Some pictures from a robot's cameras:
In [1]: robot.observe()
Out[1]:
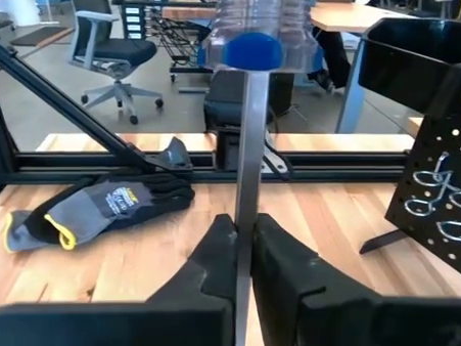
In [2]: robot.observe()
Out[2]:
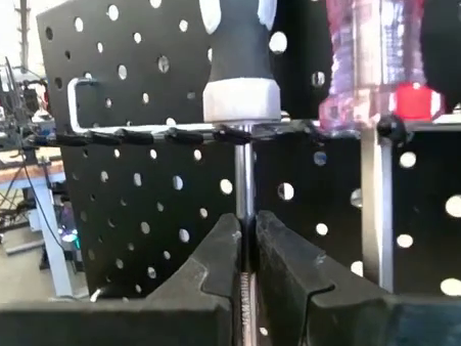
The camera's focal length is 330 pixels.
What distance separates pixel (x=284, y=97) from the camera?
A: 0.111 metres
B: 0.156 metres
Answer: A
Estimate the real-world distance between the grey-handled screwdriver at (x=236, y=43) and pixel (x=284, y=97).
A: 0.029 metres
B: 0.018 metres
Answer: A
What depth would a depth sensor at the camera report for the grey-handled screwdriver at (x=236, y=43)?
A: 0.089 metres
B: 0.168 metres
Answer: A
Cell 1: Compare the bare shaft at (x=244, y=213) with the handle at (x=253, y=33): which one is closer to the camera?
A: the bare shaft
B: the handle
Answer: B
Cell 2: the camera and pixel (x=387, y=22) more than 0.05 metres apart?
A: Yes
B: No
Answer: A
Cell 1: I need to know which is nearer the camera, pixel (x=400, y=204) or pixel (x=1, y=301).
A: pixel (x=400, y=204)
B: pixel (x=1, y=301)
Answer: B
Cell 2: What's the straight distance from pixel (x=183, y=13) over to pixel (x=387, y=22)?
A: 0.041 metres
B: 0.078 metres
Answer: B
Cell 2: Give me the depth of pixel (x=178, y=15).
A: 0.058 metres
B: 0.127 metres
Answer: B
